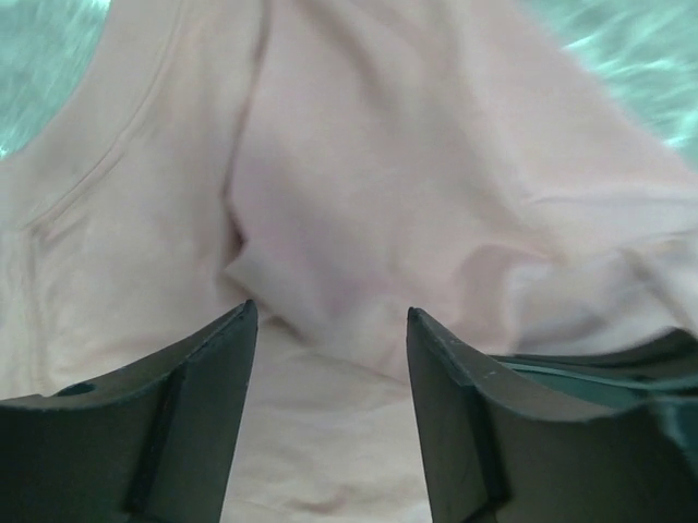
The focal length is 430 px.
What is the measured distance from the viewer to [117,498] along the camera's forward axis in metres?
0.07

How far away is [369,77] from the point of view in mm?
198

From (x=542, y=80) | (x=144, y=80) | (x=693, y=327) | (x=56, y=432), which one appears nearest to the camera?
(x=56, y=432)

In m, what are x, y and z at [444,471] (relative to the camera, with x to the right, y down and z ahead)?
(0.021, 0.045, 0.093)

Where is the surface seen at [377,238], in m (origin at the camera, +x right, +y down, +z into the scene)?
(0.016, -0.014, 0.227)

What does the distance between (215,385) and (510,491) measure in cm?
7.2

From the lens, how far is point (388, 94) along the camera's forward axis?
20.3 centimetres

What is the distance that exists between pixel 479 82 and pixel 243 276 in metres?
0.15

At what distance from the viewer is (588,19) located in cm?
23.4

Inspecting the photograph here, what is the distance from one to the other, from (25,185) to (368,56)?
15.4 centimetres

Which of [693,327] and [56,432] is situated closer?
[56,432]

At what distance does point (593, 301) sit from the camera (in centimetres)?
30.4

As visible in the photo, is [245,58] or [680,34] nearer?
[245,58]

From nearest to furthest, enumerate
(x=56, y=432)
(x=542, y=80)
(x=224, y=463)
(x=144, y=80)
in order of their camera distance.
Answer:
(x=56, y=432)
(x=224, y=463)
(x=144, y=80)
(x=542, y=80)

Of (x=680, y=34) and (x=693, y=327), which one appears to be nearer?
(x=680, y=34)

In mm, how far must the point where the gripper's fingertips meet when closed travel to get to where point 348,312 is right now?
89

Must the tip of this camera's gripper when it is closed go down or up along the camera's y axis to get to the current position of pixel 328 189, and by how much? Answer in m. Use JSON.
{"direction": "up", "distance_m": 0.054}

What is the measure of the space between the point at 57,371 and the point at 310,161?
15.2 cm

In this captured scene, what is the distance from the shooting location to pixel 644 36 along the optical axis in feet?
0.82

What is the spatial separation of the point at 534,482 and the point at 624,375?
0.637 feet

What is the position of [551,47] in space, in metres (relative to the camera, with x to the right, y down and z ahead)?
(0.112, -0.119, 0.231)

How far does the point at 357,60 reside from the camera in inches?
7.61

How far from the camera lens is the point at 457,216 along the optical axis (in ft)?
0.78

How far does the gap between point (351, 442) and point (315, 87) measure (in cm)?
20.9

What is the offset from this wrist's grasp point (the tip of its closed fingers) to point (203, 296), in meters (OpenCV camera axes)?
(-0.063, -0.002, 0.055)

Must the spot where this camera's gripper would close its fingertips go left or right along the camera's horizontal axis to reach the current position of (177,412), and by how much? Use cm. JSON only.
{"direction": "left", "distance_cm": 2.7}

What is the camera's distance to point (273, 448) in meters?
0.25
